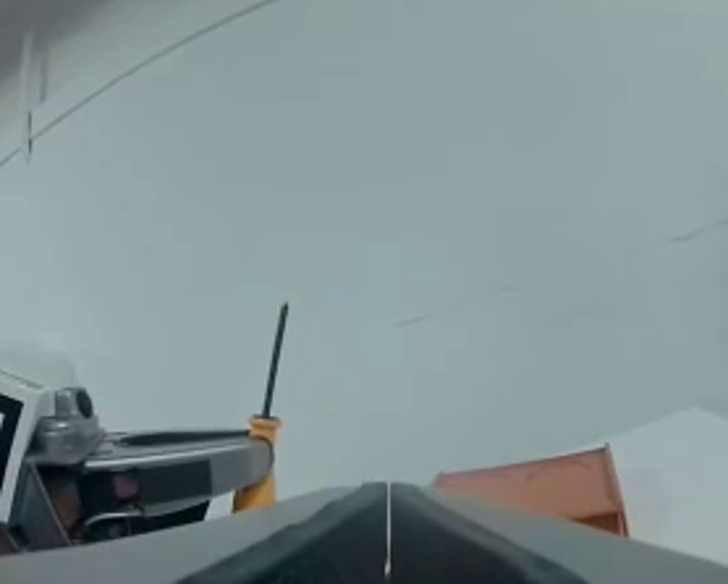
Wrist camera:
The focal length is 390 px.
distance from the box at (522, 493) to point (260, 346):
75.6 centimeters
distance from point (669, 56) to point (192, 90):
141.0 centimeters
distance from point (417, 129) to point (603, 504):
89.5 centimeters
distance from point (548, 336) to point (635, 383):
25.1 centimeters
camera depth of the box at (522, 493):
43.3 centimeters
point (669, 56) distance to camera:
81.2 centimeters
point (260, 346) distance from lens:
102.3 centimeters
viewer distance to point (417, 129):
95.7 centimeters
